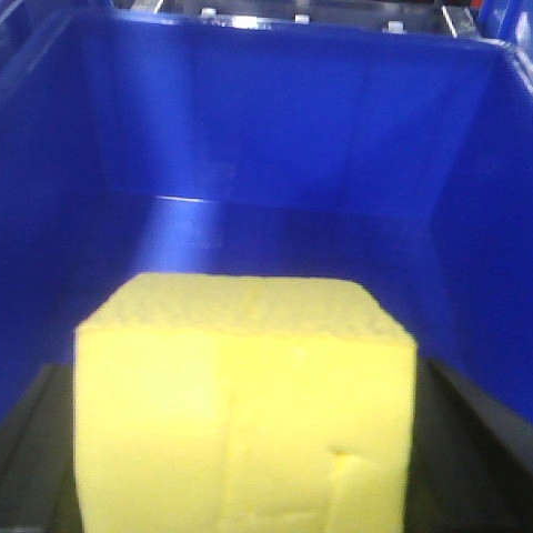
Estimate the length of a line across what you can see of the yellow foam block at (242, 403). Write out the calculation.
Actual size ≈ 4.9 cm
Edges: (76, 403), (412, 403)
Size in pixels = 412 − 76 = 336 px
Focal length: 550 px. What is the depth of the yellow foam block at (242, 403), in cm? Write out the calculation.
Distance = focal length × actual size / size in pixels = 550 × 4.9 / 336 = 8.0 cm
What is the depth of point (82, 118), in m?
0.45
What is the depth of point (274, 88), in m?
0.45
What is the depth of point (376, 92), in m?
0.45
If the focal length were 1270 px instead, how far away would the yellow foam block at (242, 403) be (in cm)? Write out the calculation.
Distance = focal length × actual size / size in pixels = 1270 × 4.9 / 336 = 18.5 cm
